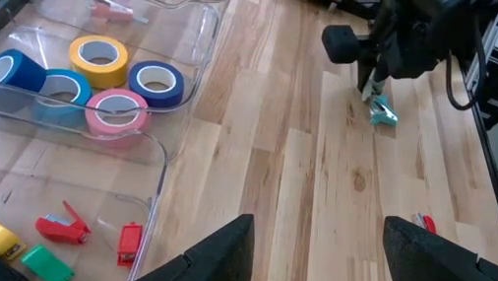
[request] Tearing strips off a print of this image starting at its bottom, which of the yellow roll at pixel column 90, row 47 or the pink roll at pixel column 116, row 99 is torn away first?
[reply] The pink roll
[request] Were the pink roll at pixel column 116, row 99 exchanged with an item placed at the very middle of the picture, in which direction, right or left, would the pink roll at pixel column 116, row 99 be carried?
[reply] Right
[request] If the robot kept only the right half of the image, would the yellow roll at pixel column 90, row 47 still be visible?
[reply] No
